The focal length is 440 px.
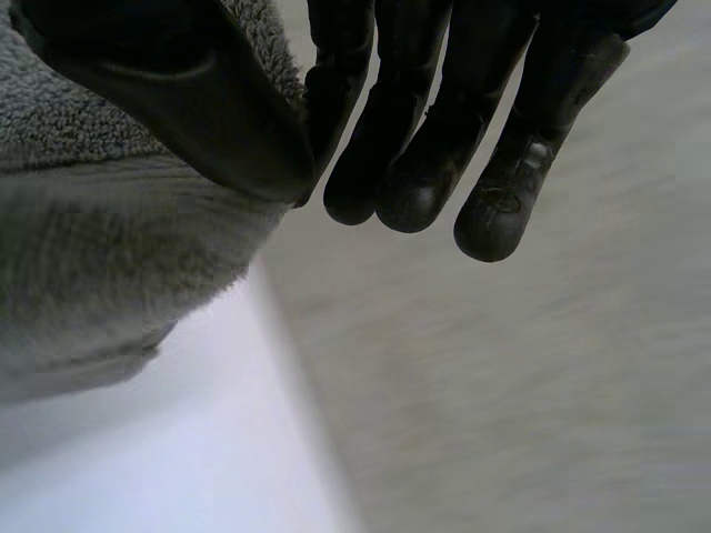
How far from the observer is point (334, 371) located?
1.951 feet

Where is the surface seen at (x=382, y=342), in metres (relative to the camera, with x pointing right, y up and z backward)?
(0.041, -0.105, -0.577)

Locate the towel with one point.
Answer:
[99, 267]

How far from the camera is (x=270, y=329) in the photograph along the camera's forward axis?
2.038ft

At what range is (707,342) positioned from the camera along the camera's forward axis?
477mm

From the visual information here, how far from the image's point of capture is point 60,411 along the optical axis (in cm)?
33.9

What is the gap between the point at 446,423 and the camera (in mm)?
553

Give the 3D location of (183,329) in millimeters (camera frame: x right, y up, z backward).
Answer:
(-192, -76, -501)

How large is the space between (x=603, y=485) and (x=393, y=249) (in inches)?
14.64

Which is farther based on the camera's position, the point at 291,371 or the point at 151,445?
the point at 291,371

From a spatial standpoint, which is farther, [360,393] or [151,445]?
[360,393]

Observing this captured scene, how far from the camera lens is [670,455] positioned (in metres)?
0.48

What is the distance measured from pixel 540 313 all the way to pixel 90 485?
48.2 cm

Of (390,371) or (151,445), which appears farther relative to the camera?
(390,371)

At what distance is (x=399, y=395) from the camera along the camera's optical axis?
1.872ft

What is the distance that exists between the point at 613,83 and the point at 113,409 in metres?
0.63

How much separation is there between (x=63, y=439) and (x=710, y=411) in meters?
0.63

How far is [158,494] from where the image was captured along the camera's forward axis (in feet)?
1.25
